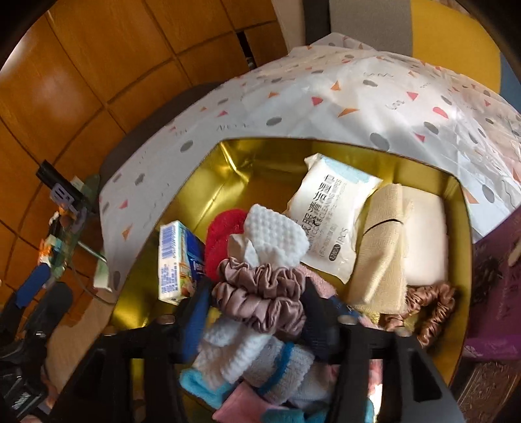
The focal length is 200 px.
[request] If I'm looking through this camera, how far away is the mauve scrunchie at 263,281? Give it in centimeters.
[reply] ~9.6 cm
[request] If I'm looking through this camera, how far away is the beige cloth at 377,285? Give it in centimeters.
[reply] ~10.7 cm
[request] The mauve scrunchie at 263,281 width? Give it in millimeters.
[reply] ~17 mm
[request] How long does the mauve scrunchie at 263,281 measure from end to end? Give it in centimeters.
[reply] ~4.7 cm
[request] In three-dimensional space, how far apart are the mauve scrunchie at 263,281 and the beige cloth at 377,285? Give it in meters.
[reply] ~0.075 m
